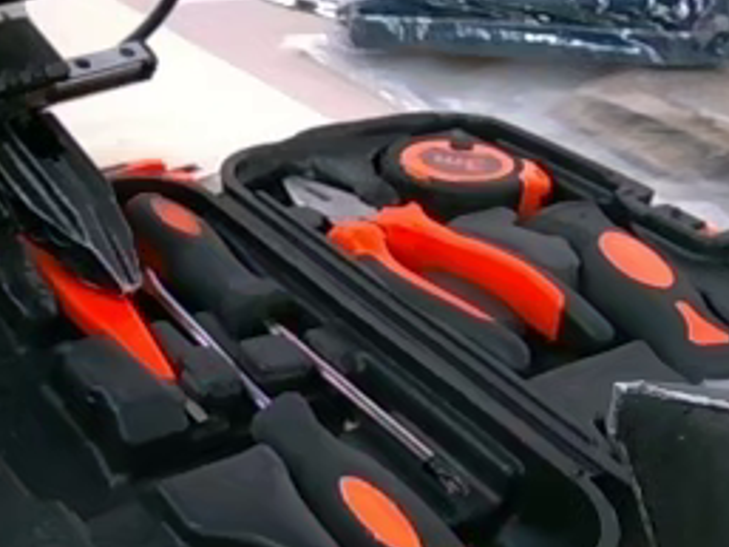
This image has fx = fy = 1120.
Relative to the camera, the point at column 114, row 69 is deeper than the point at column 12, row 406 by seven centimetres.
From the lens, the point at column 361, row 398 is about thirty-three centimetres away.
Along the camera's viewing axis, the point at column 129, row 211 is forty centimetres out.
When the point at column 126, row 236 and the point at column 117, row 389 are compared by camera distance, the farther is the point at column 126, row 236.
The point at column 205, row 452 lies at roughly thirty-one centimetres from the camera.
